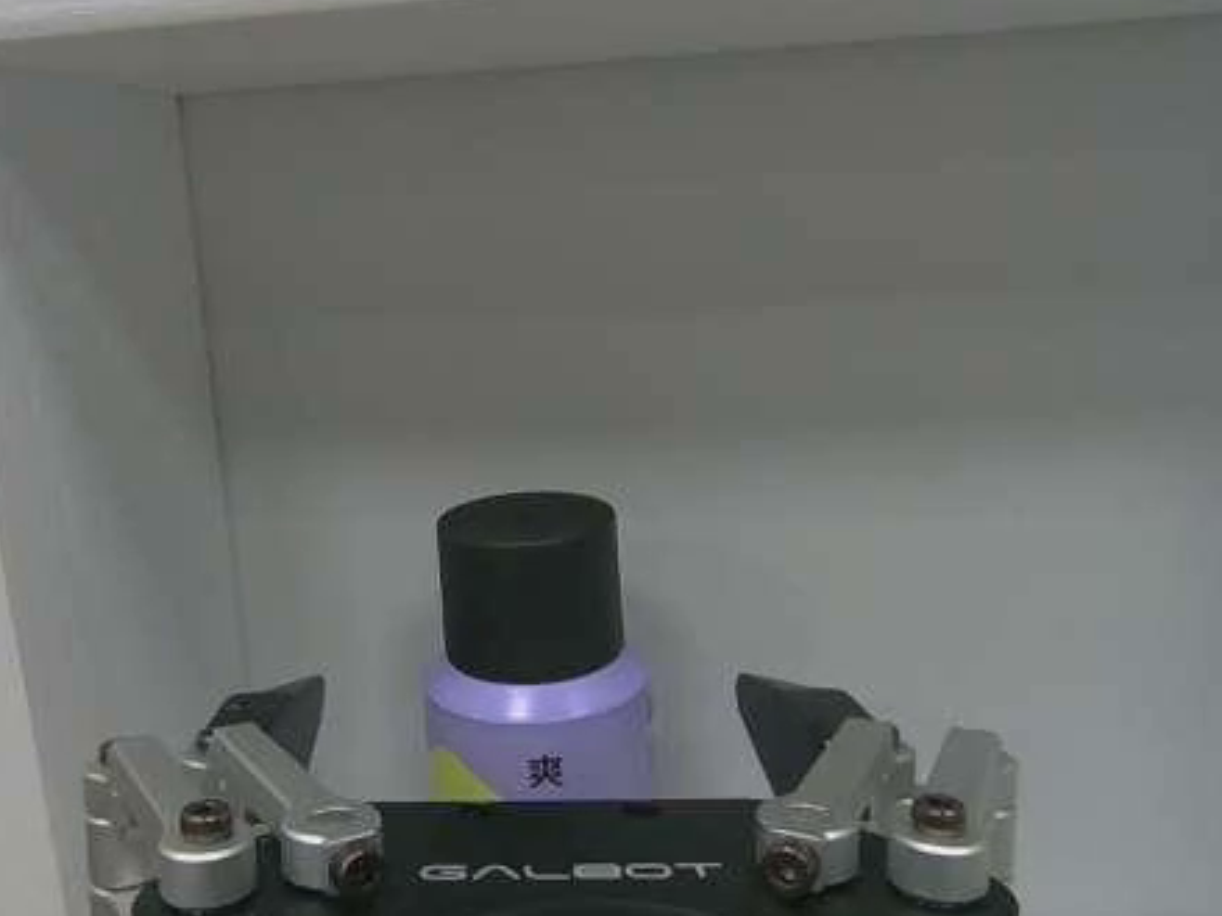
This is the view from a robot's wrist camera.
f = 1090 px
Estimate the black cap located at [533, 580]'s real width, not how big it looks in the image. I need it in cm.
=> 3.2 centimeters
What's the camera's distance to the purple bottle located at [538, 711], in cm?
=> 19.4 centimeters
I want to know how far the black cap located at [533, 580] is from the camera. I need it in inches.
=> 7.6 inches
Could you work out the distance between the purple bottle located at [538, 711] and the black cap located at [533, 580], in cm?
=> 2.4 centimeters
